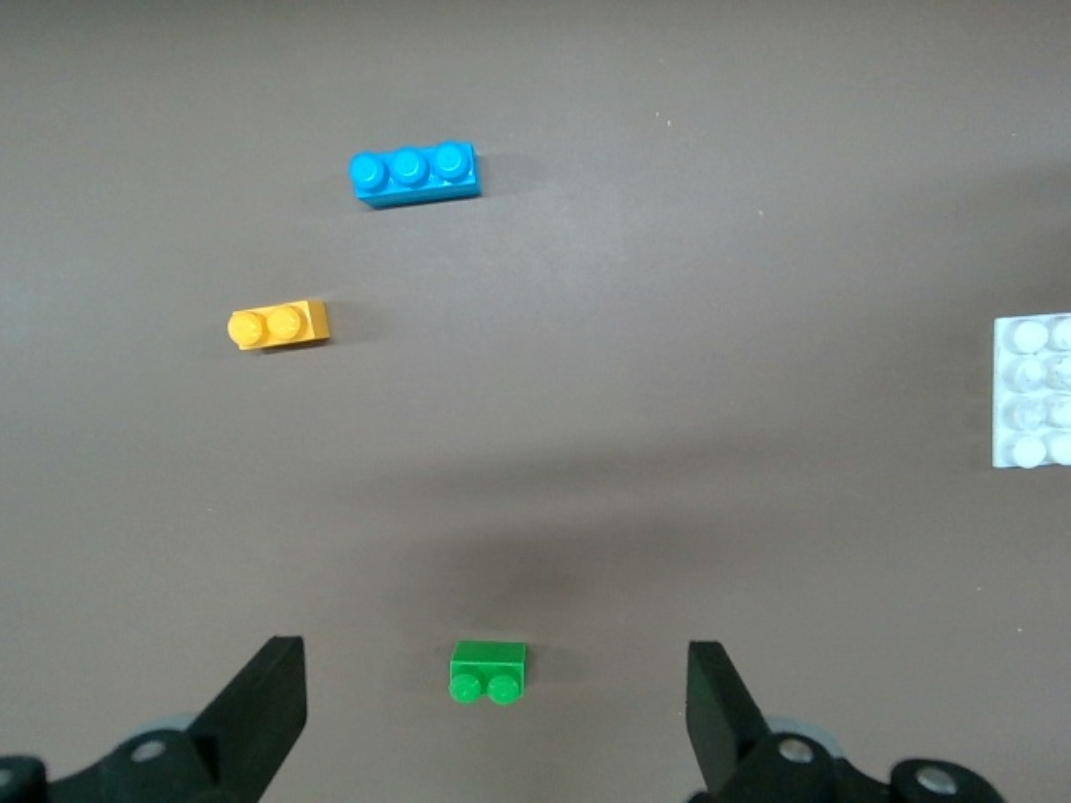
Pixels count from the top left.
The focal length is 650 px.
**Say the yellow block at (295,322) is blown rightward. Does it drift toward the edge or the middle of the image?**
the middle

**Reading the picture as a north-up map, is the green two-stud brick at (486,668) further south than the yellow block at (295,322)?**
yes

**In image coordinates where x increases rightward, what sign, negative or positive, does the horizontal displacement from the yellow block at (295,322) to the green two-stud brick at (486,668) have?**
positive

